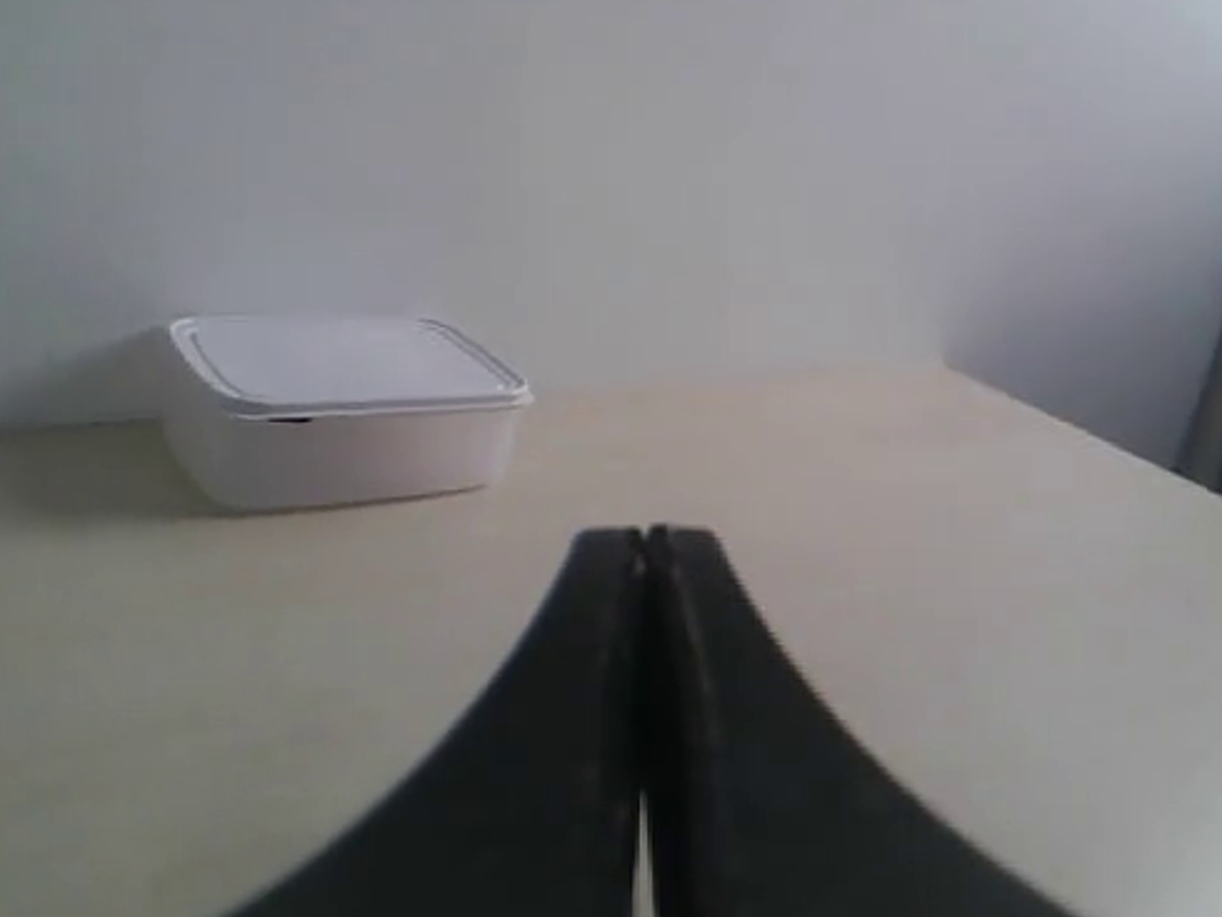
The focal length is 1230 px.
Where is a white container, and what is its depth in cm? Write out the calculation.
Location: (288, 408)
Edges: (163, 413), (516, 413)
Size in pixels = 516 - 163 = 353 px
Real size ≈ 19.1 cm
Depth = focal length · real size / size in pixels = 1230 · 19.1 / 353 = 66.6 cm
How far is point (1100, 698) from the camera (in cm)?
62.4
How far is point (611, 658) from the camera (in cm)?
9.0
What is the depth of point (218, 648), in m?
0.52
